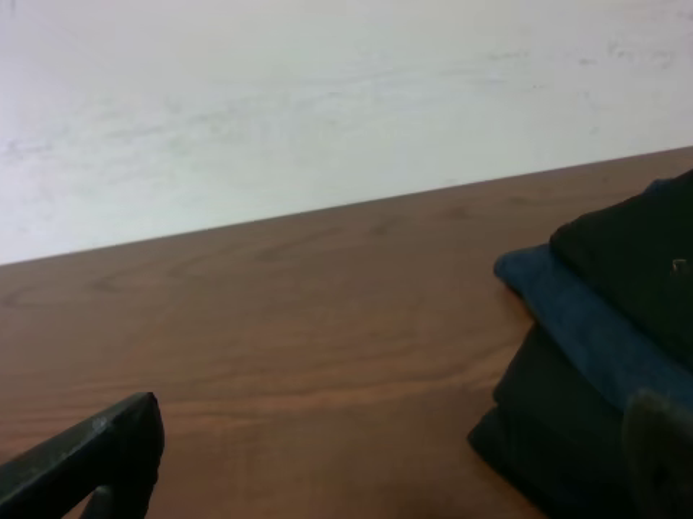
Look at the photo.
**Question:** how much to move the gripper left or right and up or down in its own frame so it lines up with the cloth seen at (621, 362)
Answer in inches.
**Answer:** Right 5.4 in and down 4.0 in

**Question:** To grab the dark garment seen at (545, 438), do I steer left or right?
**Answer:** Right

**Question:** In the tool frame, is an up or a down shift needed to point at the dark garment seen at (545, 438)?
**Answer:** Down

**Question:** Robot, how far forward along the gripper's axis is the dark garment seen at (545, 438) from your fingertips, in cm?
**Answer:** About 12.5 cm

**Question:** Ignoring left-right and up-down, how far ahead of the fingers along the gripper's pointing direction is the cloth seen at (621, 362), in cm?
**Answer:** About 15.6 cm

